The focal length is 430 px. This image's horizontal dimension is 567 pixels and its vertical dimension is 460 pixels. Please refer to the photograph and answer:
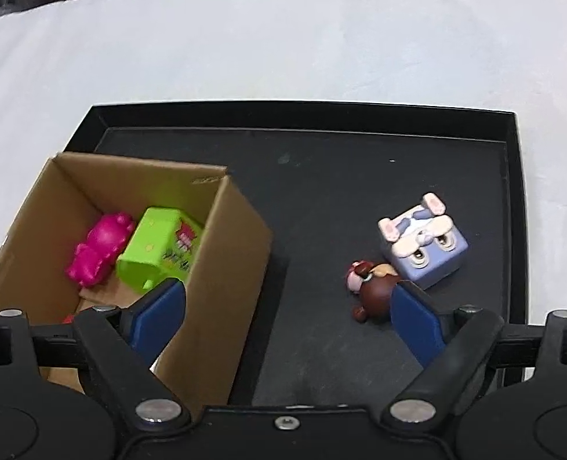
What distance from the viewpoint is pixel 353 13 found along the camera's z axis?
0.430 m

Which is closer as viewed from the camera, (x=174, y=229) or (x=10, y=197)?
(x=174, y=229)

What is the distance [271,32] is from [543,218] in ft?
1.122

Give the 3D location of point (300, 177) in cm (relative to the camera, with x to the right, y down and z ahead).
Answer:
(1.4, -4.3, 35.2)

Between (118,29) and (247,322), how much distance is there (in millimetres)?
479

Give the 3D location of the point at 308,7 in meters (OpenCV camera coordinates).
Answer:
(0.029, -0.256, 0.451)

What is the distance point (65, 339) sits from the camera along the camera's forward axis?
3.38 inches

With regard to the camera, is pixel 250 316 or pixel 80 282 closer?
pixel 250 316

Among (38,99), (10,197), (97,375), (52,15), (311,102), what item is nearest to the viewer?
(97,375)

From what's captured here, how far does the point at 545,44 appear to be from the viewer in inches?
13.49

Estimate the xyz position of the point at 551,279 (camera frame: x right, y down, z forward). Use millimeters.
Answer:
(188, 40, 263)

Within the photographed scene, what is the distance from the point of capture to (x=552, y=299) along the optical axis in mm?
256

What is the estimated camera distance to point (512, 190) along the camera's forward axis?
0.958 feet

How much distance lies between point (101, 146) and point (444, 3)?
408mm

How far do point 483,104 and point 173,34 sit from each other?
379 millimetres

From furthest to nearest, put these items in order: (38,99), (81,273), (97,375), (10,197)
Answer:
(38,99)
(10,197)
(81,273)
(97,375)

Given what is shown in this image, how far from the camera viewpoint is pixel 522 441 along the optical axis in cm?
4.8

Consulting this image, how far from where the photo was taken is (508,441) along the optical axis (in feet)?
0.160

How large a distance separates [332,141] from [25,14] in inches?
28.90

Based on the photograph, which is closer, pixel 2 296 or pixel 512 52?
pixel 2 296

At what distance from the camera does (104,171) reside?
28.1cm

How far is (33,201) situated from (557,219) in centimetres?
39.0

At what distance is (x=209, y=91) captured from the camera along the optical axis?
0.427m
